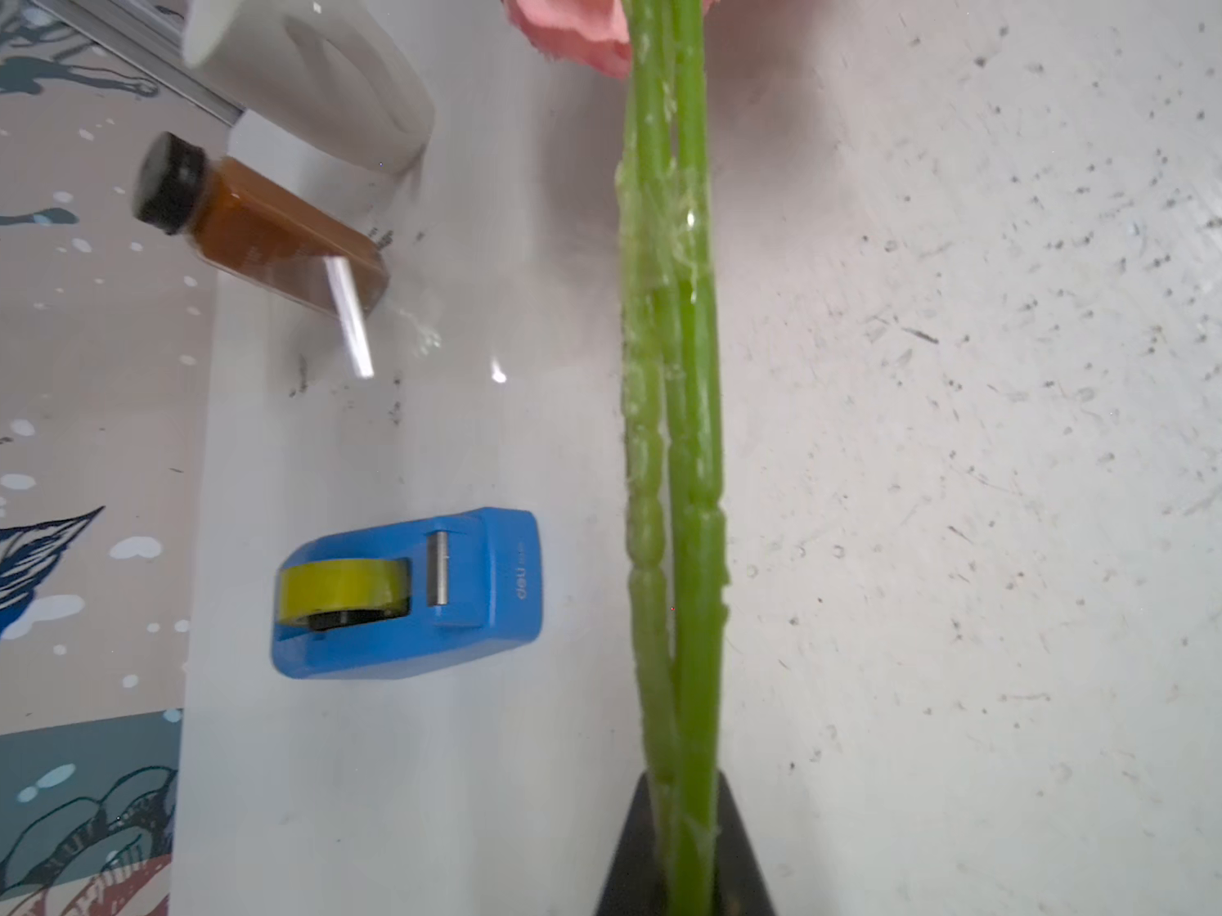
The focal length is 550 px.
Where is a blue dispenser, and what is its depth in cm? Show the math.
Position in the image: (405, 595)
Endpoints: (274, 622), (541, 575)
Size in pixels = sqrt((541 - 274)**2 + (622 - 575)**2) = 271 px
True size ~ 10.4 cm
Depth = focal length * true size / size in pixels = 550 * 10.4 / 271 = 21.1 cm
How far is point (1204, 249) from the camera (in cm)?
13.9
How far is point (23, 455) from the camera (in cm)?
38.6
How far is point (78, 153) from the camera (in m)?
0.47
